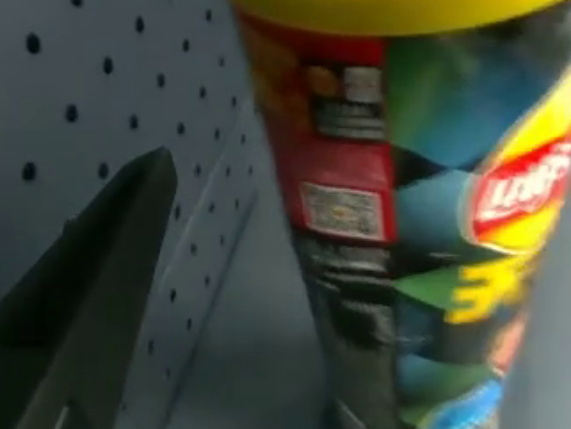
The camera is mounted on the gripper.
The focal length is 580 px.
(1) depth of pixel (x=251, y=285)
[A] 41.9 cm
[B] 29.2 cm
Solution: B
(2) depth of pixel (x=420, y=145)
[A] 9.6 cm
[B] 15.0 cm
[C] 23.5 cm
[D] 36.8 cm
Solution: A
(3) depth of pixel (x=410, y=410)
[A] 17.2 cm
[B] 10.5 cm
Solution: A
(4) depth of pixel (x=308, y=59)
[A] 9.0 cm
[B] 4.5 cm
Solution: A
(5) depth of pixel (x=68, y=351)
[A] 8.3 cm
[B] 12.0 cm
[C] 5.8 cm
Solution: A
(6) depth of pixel (x=216, y=52)
[A] 13.7 cm
[B] 27.6 cm
Solution: B
(7) How far back from the lens is pixel (x=333, y=189)?
[A] 17.0 cm
[B] 11.0 cm
Solution: B
